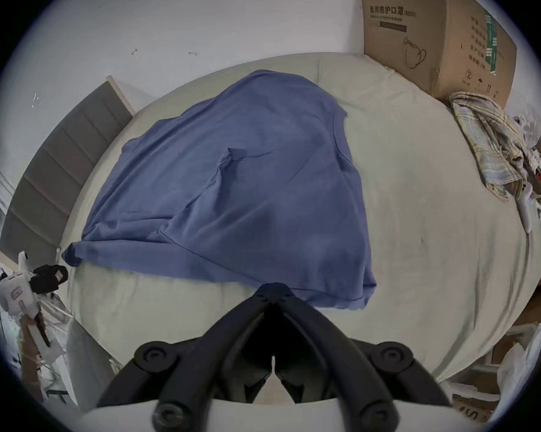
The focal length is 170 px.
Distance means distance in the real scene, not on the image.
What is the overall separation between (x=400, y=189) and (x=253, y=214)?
0.597ft

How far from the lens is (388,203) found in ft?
0.546

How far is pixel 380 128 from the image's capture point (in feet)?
0.743

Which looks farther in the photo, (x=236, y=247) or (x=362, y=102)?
(x=362, y=102)

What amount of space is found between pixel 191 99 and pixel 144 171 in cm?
36.2

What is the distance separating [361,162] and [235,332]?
227mm

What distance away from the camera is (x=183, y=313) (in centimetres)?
16.4

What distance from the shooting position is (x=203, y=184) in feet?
0.775

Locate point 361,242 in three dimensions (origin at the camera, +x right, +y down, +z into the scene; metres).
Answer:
(0.087, 0.025, 0.148)

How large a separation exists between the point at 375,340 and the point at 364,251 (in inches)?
3.38

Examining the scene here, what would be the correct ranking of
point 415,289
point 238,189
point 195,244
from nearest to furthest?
point 415,289 → point 195,244 → point 238,189

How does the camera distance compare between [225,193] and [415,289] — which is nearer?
[415,289]

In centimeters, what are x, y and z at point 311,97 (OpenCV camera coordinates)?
(7.9, -23.1, 27.6)

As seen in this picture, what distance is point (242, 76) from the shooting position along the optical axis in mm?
490

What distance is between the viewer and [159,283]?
18.8 centimetres

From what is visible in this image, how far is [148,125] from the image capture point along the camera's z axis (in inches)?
18.97

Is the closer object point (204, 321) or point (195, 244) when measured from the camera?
point (204, 321)

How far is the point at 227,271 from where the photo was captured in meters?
0.169

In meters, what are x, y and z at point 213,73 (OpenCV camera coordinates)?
(-0.309, -0.762, 0.680)

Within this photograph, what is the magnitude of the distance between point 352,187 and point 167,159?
1.112 feet

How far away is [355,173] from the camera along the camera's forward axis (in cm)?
19.1

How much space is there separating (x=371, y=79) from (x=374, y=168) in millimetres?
399

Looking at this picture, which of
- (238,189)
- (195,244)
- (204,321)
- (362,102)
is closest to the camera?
(204,321)
